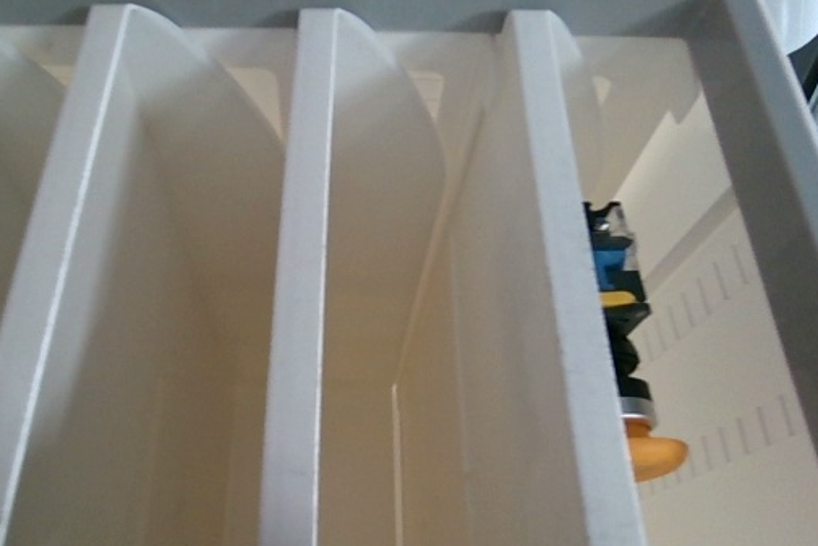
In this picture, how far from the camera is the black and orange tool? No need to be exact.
roughly 18 cm
